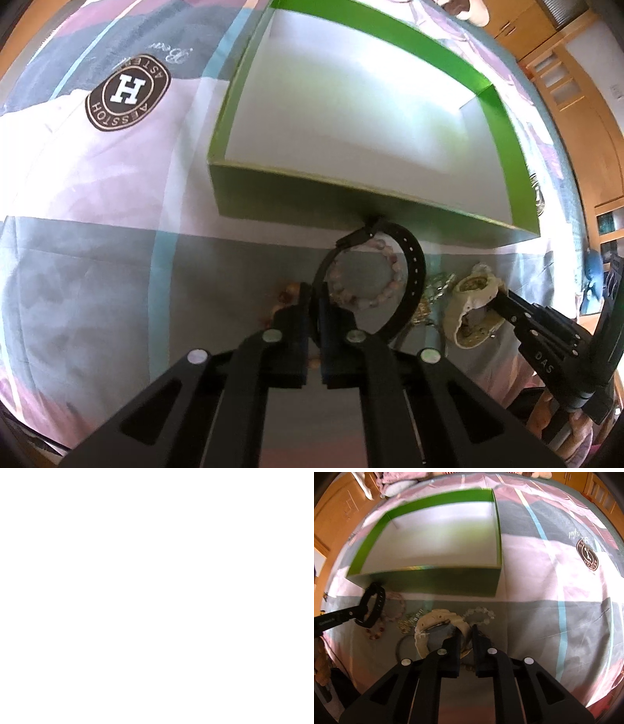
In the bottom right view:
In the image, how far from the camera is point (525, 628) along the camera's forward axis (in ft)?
0.47

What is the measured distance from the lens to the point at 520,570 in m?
0.17

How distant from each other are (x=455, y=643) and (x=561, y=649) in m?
0.16

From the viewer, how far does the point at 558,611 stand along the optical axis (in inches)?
5.58

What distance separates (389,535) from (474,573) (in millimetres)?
299

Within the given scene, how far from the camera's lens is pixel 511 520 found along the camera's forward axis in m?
0.21

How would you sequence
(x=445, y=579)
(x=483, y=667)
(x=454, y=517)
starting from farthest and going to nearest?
(x=454, y=517) → (x=445, y=579) → (x=483, y=667)

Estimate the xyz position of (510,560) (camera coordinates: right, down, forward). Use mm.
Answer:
(71, -63, 180)

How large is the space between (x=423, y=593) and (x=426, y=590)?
0.02m

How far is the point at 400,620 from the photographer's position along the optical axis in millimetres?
172

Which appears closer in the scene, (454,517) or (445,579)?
(445,579)

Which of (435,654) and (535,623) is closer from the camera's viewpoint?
(435,654)

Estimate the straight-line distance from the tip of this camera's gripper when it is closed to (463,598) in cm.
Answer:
5.5

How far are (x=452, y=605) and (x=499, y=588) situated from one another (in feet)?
0.23

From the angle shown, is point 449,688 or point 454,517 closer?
point 449,688

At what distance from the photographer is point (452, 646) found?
8.4cm

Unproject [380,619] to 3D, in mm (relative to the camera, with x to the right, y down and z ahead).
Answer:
(-162, 38, 178)

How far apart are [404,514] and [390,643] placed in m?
0.30

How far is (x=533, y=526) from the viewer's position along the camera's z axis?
20.1cm

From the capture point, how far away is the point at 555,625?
0.448ft

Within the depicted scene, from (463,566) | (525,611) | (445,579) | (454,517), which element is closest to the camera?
(463,566)

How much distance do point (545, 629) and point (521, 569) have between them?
99 millimetres

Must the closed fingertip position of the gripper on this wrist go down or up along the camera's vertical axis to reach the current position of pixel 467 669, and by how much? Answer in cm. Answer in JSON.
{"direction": "down", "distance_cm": 5.5}

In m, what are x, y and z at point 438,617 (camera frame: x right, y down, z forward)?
(-0.027, 0.018, 0.110)

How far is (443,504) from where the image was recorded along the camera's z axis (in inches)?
7.94

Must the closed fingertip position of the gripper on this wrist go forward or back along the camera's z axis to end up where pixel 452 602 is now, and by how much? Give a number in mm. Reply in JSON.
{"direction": "forward", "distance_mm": 41}

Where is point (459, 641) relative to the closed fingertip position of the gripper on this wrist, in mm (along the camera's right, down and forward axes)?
(-7, -3, -40)
